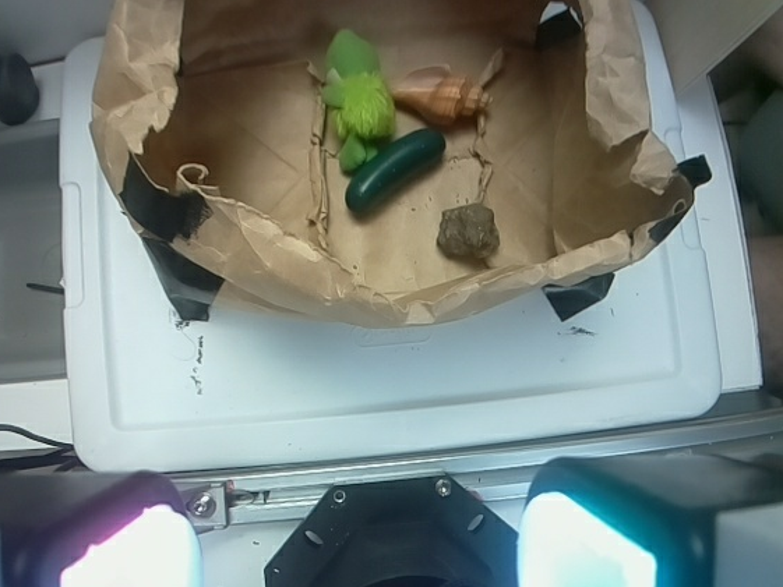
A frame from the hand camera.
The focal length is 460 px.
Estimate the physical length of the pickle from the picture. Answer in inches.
Around 2.9 inches
